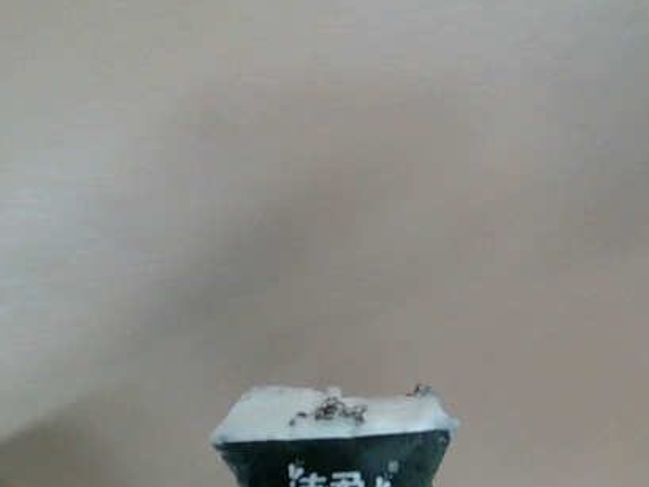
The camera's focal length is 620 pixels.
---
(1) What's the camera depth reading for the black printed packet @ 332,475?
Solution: 11.4 cm
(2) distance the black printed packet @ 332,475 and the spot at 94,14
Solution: 23.3 cm
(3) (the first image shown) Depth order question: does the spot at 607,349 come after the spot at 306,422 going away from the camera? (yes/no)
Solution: yes
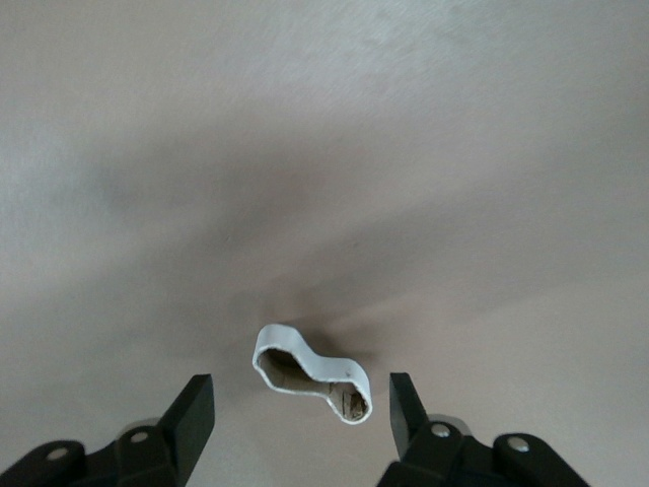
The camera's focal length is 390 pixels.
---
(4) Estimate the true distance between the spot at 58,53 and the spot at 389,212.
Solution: 15.0 cm
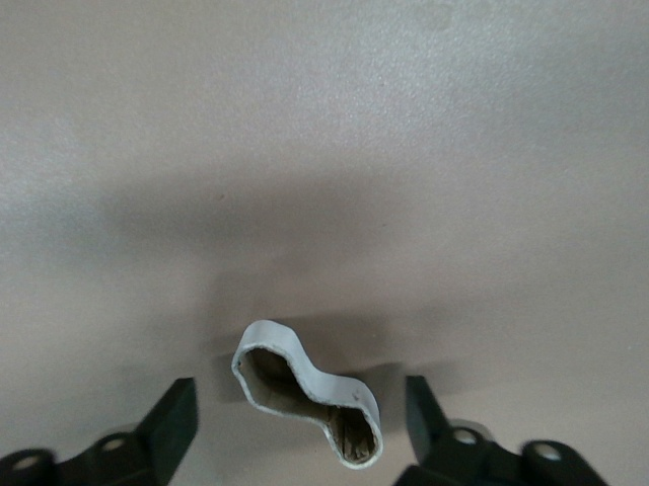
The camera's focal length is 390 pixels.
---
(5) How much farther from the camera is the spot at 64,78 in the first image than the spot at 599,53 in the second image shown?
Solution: 12.6 cm
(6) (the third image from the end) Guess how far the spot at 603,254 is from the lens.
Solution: 29.1 cm
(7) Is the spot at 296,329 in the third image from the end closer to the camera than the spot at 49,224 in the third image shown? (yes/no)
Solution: no
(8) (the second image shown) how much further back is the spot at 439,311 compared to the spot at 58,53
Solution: 4.8 cm
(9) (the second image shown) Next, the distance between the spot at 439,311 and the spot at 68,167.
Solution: 18.5 cm
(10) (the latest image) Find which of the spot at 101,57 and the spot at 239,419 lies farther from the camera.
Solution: the spot at 239,419
